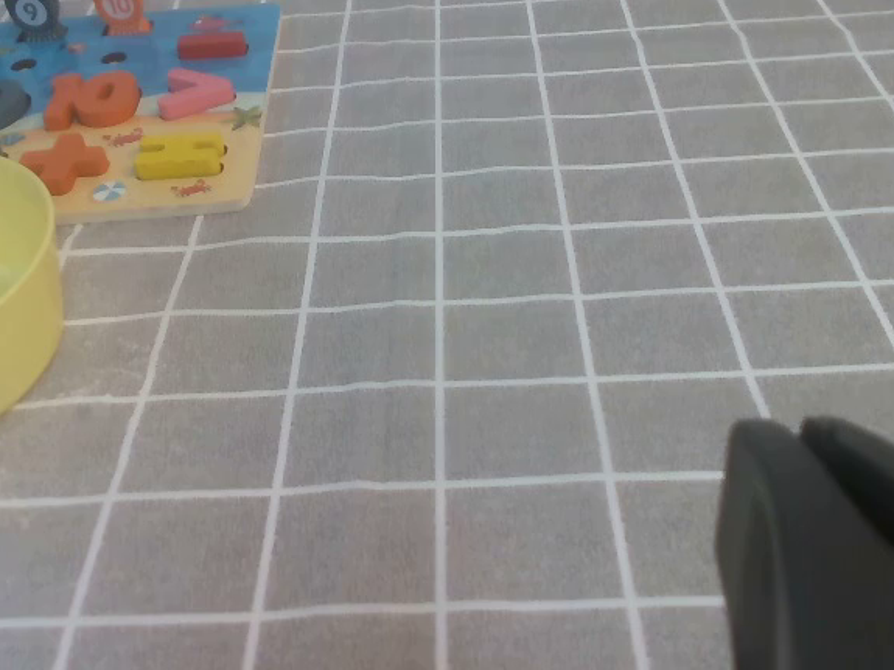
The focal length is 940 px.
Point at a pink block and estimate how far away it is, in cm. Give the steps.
Position in the image: (195, 90)
Edges: (168, 94), (233, 94)
Span in the image = 233 - 168 = 65 px
Physical span ≈ 2.9 cm
Depth = focal length · physical span / span in the image = 940 · 2.9 / 65 = 41.9 cm
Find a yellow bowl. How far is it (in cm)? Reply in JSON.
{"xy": [0, 258], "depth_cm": 34.8}
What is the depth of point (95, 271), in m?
0.355
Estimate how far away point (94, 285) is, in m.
0.348
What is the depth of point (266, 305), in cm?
33.3
